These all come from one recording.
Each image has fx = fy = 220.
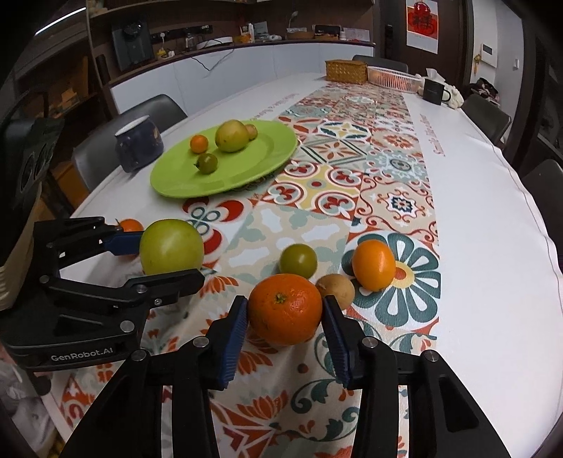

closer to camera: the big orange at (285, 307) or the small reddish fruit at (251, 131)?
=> the big orange
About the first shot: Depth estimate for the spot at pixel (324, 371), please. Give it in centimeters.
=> about 12.1 cm
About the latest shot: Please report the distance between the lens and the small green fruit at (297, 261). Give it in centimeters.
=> about 15.0 cm
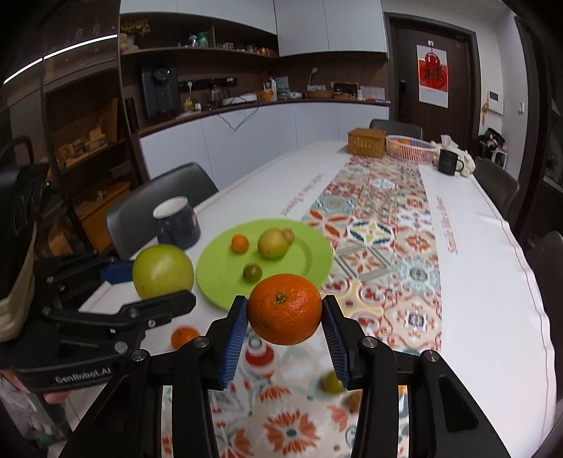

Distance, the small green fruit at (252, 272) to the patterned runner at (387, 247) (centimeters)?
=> about 24.2 cm
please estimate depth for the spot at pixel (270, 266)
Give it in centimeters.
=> about 34.6 cm
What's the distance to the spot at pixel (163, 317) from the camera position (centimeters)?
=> about 11.0 cm
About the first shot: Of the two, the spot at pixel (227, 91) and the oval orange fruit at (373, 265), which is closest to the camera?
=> the oval orange fruit at (373, 265)
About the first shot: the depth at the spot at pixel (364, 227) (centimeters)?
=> about 19.4 cm
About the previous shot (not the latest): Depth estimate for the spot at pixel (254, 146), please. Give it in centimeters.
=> about 30.2 cm
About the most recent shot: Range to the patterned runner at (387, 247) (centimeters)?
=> about 36.5 cm
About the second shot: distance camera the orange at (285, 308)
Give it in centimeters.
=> about 10.4 cm
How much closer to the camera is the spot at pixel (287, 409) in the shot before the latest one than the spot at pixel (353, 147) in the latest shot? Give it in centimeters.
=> 73.8 cm
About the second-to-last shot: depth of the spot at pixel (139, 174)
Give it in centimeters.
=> about 31.8 cm
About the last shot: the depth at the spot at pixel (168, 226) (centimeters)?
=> about 36.2 cm
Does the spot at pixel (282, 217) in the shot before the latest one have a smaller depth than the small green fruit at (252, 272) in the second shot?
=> yes
